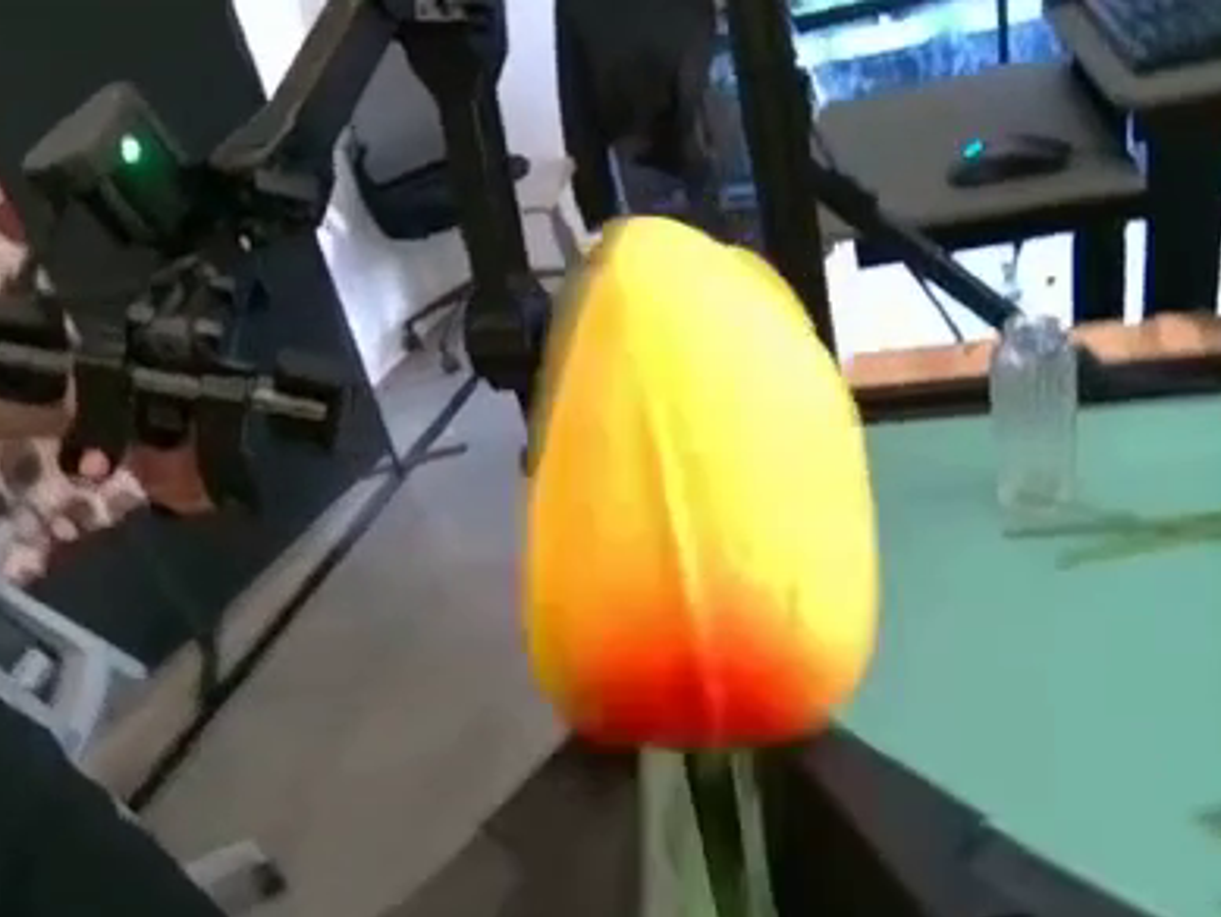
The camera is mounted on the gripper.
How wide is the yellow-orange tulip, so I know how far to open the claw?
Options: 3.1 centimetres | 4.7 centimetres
3.1 centimetres
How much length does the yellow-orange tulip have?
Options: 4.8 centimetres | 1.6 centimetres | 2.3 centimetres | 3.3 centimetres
4.8 centimetres
